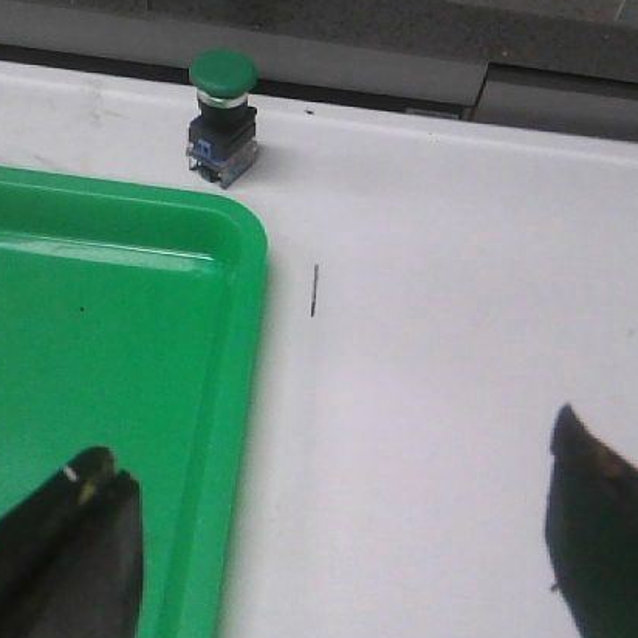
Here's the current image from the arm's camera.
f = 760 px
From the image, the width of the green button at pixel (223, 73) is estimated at 3.6 centimeters.
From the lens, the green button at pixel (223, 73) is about 42.9 centimeters away.
